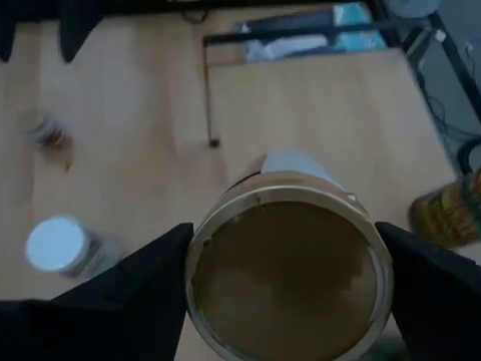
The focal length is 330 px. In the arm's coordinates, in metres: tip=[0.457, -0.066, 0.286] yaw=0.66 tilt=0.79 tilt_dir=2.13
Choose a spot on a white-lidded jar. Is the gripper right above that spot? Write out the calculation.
White-lidded jar: at (67, 251)
Where the gripper would land: (286, 236)
Gap right in the picture ≈ -0.148 m
Gap up in the picture ≈ 0.028 m (as if seen from straight overhead; perspective puts the point's pixel below the landing spot)
Picture right, in the arm's axes = (cos(yaw), sin(yaw)) = (cos(0.66), sin(0.66)) = (0.790, 0.613)
Picture up, in the arm's axes = (-sin(yaw), cos(yaw)) = (-0.613, 0.790)
Move = gap right × picture right + gap up × picture up = -0.148 × (0.790, 0.613) + 0.028 × (-0.613, 0.790) = (-0.134, -0.069) m
New position = tip + move = (0.457, -0.066) + (-0.134, -0.069) = (0.323, -0.135) m
Length of the move = √((-0.134)² + (-0.069)²) = 0.151 m
Lined up (within 0.02 m)? 0.151 ≥ 0.02, so no
